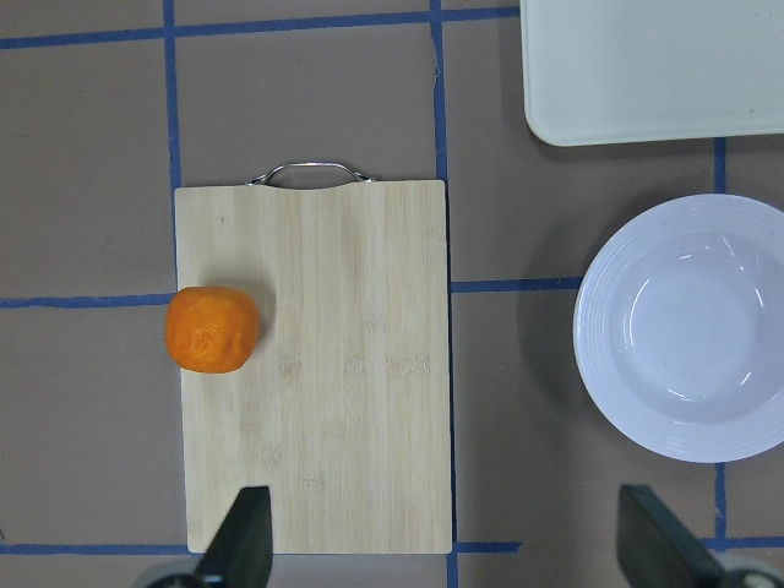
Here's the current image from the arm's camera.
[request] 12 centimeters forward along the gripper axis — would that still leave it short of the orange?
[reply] yes
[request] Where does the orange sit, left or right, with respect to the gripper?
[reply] For the orange, it's left.
